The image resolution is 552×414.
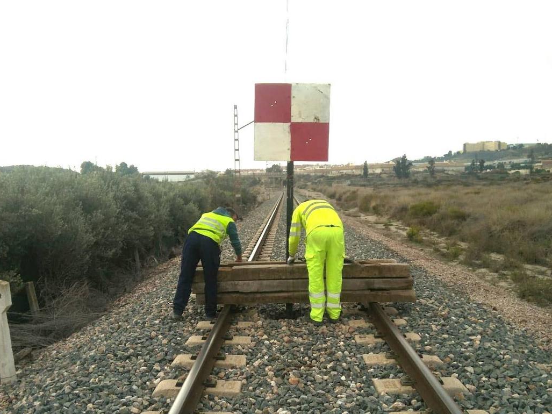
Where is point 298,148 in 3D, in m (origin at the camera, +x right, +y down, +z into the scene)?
(0.31, -0.81, 5.60)

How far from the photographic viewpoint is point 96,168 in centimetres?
1228

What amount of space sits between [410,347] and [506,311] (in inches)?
126

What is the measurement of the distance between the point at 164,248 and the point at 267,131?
8.09 metres

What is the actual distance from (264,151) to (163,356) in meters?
2.93

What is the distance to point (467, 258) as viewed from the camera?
1157 cm

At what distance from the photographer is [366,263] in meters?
5.43

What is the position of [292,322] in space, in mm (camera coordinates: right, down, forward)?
(193, 1387, 4891)

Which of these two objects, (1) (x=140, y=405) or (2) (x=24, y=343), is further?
(2) (x=24, y=343)

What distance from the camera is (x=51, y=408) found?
3.25m

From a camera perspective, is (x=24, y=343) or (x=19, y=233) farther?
(x=19, y=233)

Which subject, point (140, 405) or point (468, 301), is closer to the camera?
point (140, 405)

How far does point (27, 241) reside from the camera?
6604 mm

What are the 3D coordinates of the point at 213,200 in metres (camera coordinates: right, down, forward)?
(-3.67, -0.36, 23.63)

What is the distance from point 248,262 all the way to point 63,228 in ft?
11.2

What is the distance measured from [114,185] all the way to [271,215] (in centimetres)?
1025

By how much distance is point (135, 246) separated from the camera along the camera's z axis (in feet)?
34.0

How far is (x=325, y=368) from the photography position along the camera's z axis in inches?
147

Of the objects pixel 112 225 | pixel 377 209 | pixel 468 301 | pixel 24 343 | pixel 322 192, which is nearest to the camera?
pixel 24 343

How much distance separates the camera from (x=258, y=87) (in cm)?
555

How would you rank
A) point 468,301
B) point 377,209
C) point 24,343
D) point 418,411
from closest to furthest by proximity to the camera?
point 418,411 → point 24,343 → point 468,301 → point 377,209

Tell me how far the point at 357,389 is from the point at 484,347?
1.63 m

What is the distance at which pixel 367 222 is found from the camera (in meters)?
23.0
